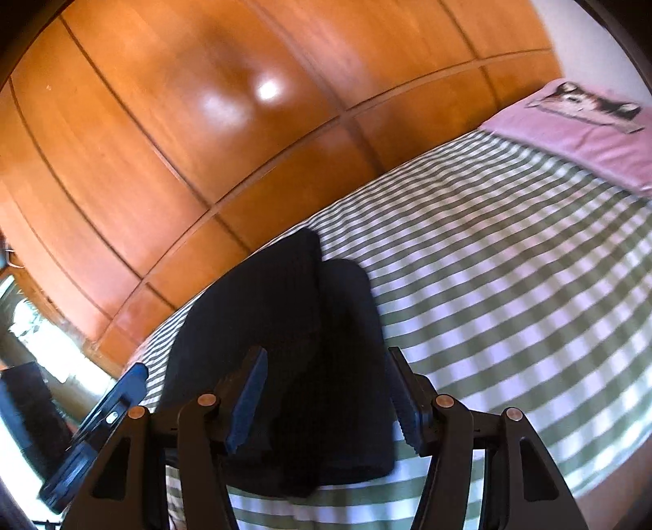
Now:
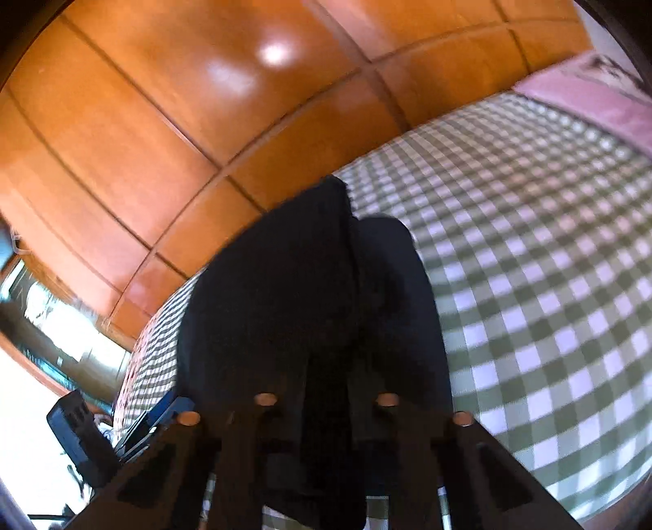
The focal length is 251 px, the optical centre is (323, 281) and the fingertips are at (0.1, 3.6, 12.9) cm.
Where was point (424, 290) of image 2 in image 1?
[374, 319]
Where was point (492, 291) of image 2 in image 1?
[435, 317]
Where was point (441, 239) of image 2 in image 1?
[397, 274]
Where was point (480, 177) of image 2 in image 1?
[438, 215]
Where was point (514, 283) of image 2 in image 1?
[454, 309]
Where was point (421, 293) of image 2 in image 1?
[372, 320]
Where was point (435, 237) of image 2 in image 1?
[391, 273]
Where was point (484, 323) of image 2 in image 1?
[425, 343]
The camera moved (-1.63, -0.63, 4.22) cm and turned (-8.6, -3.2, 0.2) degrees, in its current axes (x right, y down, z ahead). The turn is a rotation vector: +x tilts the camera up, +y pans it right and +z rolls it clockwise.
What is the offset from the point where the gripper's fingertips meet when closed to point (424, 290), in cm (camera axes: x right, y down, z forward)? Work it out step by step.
Match in image 1: (374, 319)
Lens distortion: too large to triangulate
Depth by eye: about 17.2 cm
Right of the camera: about 7.4 cm
Down from the camera: about 0.6 cm
Offset = (right, down, depth) - fingertips = (7.4, 0.6, 17.2) - (0.1, 3.6, 12.9) = (7.3, -3.0, 4.3) cm
Would closing now pinch that exact spot? no
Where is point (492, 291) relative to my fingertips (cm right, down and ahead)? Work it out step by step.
Match in image 1: (435, 317)
Lens distortion: too large to triangulate
Depth by eye: about 15.3 cm
Right of the camera: about 12.3 cm
Down from the camera: about 0.8 cm
Offset = (right, down, depth) - fingertips = (12.3, 0.8, 15.3) - (0.1, 3.6, 12.9) = (12.2, -2.8, 2.4) cm
Would closing now pinch that exact spot? no
